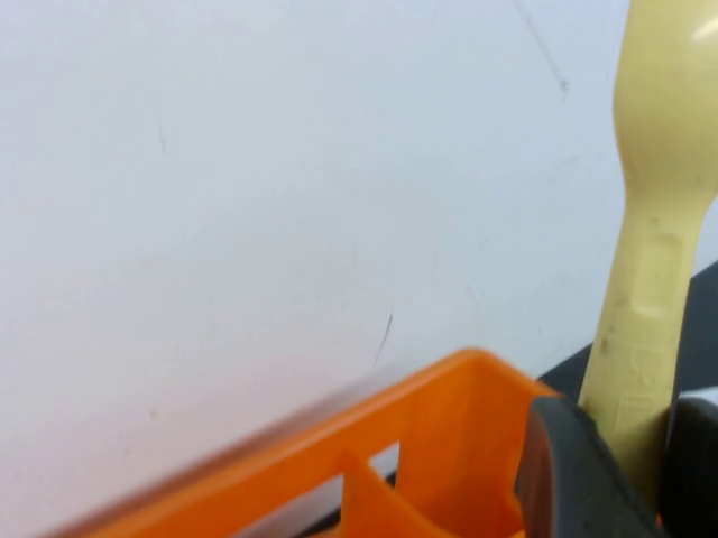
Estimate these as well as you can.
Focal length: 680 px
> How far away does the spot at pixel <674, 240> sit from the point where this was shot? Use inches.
about 4.6 inches
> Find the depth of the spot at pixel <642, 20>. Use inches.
about 4.4 inches
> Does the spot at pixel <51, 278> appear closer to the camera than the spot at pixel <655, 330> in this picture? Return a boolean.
false
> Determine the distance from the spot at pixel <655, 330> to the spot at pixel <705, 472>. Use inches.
about 1.0 inches
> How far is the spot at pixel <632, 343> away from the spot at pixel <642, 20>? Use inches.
about 2.1 inches
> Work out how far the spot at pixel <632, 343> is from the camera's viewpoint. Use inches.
about 4.6 inches
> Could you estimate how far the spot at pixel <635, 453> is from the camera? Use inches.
about 4.5 inches
